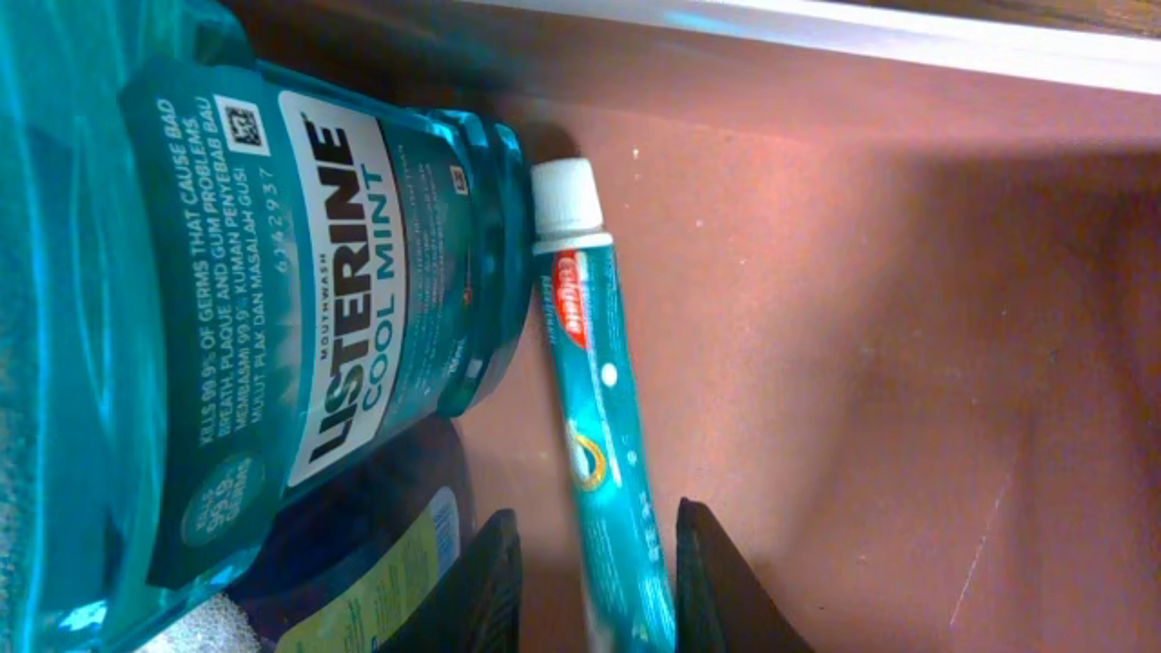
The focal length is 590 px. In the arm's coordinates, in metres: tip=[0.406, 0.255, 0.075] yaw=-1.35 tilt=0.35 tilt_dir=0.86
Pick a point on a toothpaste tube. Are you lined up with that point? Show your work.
Toothpaste tube: at (594, 387)
Spot straight below the gripper: (627, 422)
Error right in the picture ≈ -0.008 m
Error up in the picture ≈ 0.011 m
Picture right, in the arm's axes = (cos(yaw), sin(yaw)) = (cos(-1.35), sin(-1.35)) = (0.219, -0.976)
Picture up, in the arm's axes = (-sin(yaw), cos(yaw)) = (0.976, 0.219)
Move = error right × picture right + error up × picture up = -0.008 × (0.219, -0.976) + 0.011 × (0.976, 0.219) = (0.009, 0.010) m
New position = tip + move = (0.406, 0.255) + (0.009, 0.010) = (0.415, 0.265) m
Length of the move = √(0.009² + 0.010²) = 0.013 m
Lined up (within 0.02 m)? 0.013 < 0.02, so yes
